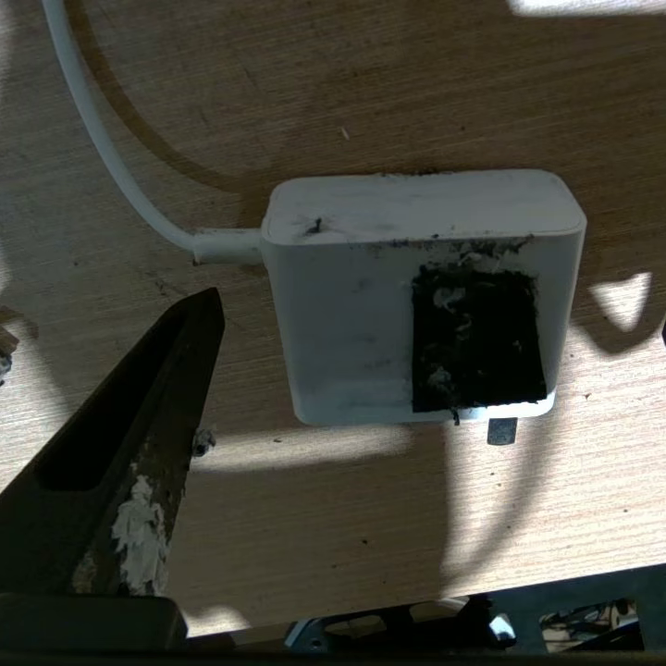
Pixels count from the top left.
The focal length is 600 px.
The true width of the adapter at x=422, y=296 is 0.05 metres.
